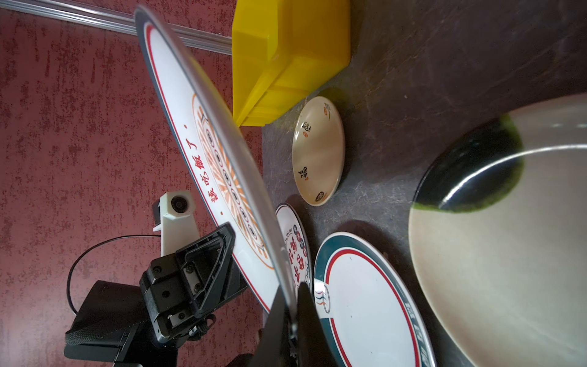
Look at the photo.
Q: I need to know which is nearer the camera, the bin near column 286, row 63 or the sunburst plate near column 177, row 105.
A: sunburst plate
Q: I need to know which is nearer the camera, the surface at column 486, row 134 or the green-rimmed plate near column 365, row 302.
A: surface at column 486, row 134
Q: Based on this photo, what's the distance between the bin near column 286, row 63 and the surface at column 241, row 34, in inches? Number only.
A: 15.7
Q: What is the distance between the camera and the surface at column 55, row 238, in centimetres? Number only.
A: 49.4
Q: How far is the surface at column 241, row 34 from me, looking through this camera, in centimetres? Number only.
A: 53.2
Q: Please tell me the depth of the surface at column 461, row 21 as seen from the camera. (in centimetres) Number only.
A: 14.7
